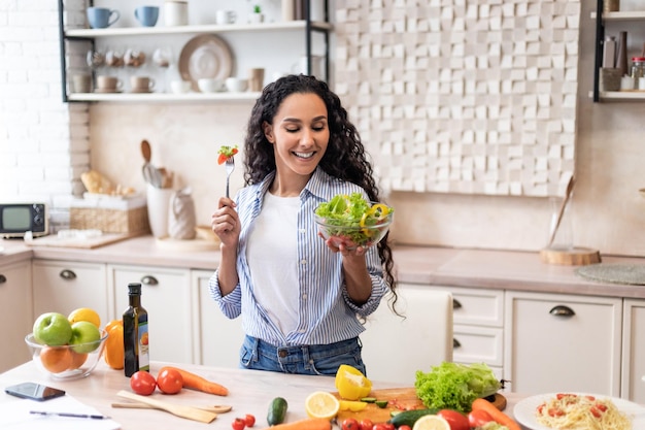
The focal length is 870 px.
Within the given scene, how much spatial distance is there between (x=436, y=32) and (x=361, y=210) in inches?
81.9

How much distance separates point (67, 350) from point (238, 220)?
54cm

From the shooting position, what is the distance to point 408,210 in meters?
4.13

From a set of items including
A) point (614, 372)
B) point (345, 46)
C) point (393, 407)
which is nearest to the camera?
point (393, 407)

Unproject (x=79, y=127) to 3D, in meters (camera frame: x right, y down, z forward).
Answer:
(-1.29, -0.47, 4.60)

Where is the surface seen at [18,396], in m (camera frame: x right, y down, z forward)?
(-0.73, 0.43, 2.06)

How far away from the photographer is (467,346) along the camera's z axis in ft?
11.4

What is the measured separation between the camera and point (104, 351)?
2320mm

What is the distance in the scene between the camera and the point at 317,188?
2.33 m

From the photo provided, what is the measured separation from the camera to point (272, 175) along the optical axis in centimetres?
244

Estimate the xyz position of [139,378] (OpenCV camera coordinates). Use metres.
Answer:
(-0.44, 0.39, 2.08)

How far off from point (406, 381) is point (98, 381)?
2.92 feet

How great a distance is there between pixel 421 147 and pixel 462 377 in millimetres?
2138

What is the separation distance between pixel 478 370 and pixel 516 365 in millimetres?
1480

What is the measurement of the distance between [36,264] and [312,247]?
229 cm

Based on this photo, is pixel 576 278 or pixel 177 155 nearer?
pixel 576 278

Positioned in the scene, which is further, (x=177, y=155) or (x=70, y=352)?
(x=177, y=155)

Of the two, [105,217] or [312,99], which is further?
[105,217]

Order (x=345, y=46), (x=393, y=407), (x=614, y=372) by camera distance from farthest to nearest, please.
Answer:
(x=345, y=46), (x=614, y=372), (x=393, y=407)

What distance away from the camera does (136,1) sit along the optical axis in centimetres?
451

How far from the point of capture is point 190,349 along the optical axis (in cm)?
391

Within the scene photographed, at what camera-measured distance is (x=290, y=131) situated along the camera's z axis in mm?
2252

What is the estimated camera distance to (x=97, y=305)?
4043mm
